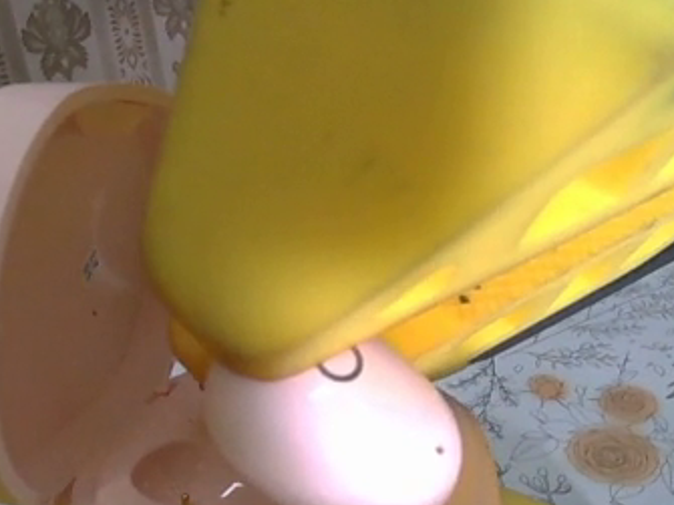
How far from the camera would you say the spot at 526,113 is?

45 mm

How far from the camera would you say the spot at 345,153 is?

49 mm

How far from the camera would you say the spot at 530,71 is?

44 mm

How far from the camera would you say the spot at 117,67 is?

669 mm

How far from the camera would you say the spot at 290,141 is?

50 mm

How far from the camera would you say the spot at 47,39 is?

605 mm

